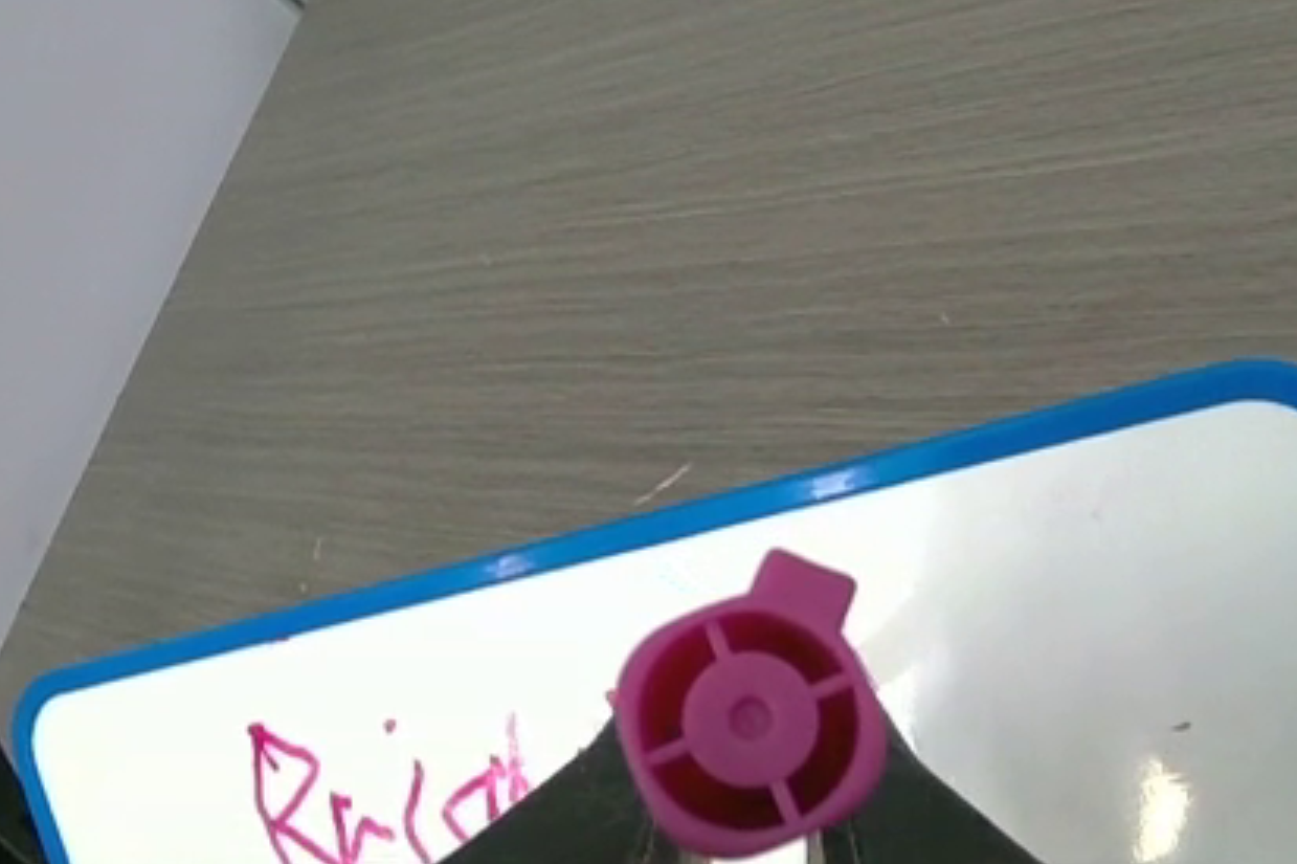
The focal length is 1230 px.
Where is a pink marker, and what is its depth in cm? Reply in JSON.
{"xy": [748, 711], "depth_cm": 8.3}
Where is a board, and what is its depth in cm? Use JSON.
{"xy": [1144, 617], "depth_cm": 18.5}
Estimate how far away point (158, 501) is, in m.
0.61
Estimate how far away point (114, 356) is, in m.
0.72
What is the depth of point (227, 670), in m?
0.26
